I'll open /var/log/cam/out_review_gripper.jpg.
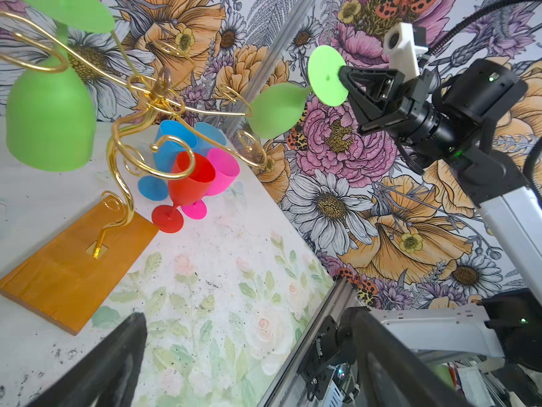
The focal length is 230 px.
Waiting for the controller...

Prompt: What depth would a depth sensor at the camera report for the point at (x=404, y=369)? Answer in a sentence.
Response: The range from the camera to the point at (x=404, y=369) is 0.074 m.

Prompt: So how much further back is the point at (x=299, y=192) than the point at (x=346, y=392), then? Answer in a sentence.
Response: From the viewpoint, the point at (x=299, y=192) is farther than the point at (x=346, y=392) by approximately 0.327 m.

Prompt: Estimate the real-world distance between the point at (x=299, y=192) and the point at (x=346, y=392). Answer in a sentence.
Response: distance from the point at (x=299, y=192) to the point at (x=346, y=392) is roughly 0.562 m

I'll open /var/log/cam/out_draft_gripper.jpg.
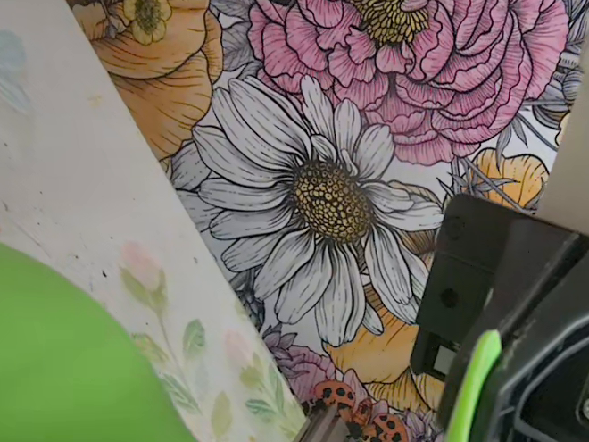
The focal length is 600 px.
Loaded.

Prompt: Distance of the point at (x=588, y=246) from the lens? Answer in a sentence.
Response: The point at (x=588, y=246) appears at a camera distance of 0.164 m.

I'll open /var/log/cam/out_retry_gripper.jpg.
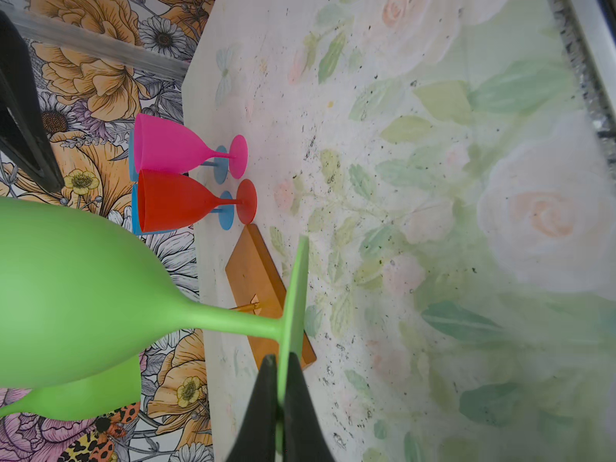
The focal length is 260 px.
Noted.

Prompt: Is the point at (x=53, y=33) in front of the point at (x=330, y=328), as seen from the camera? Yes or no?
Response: No.

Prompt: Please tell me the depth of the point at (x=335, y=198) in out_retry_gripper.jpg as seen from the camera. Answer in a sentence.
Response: The camera is separated from the point at (x=335, y=198) in out_retry_gripper.jpg by 0.296 m.

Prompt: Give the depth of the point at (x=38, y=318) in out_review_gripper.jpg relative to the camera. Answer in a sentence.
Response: The point at (x=38, y=318) in out_review_gripper.jpg is at a depth of 0.295 m.

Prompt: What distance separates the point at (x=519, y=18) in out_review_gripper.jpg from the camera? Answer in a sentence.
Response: Along the camera's viewing axis, the point at (x=519, y=18) in out_review_gripper.jpg is 0.545 m out.

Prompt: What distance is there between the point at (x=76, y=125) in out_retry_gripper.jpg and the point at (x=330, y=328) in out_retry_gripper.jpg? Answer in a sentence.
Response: The straight-line distance between the point at (x=76, y=125) in out_retry_gripper.jpg and the point at (x=330, y=328) in out_retry_gripper.jpg is 0.728 m.

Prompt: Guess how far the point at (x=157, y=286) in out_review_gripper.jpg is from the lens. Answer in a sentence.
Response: The camera is separated from the point at (x=157, y=286) in out_review_gripper.jpg by 0.424 m.

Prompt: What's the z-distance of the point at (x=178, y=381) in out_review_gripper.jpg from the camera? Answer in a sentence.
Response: The distance between the lens and the point at (x=178, y=381) in out_review_gripper.jpg is 0.365 m.

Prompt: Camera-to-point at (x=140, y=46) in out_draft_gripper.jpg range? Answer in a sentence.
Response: In camera coordinates, the point at (x=140, y=46) in out_draft_gripper.jpg has a depth of 0.781 m.

